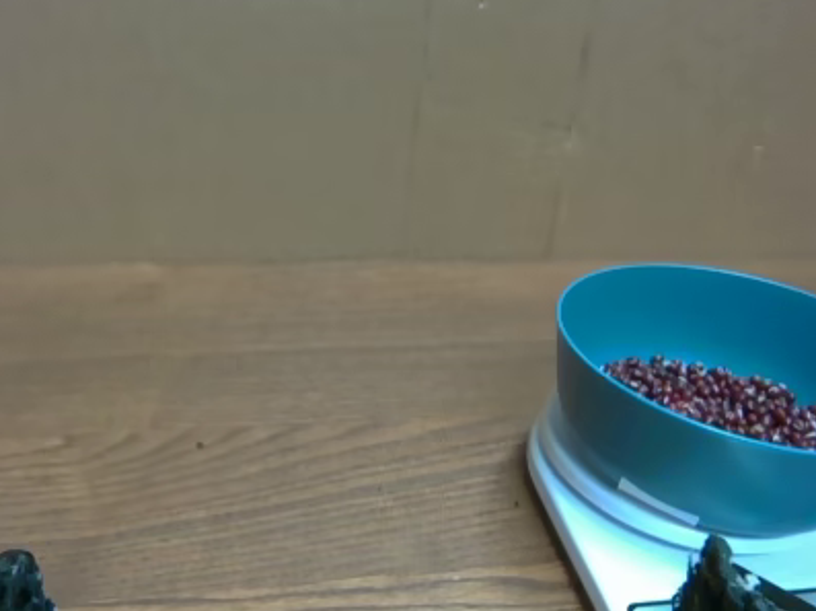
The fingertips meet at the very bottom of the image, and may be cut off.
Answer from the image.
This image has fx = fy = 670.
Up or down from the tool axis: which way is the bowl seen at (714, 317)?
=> In the gripper's own frame, pointing straight at the bowl seen at (714, 317) requires the gripper to move down.
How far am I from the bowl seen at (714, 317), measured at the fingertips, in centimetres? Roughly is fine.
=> The distance from the fingertips to the bowl seen at (714, 317) is 35 centimeters.
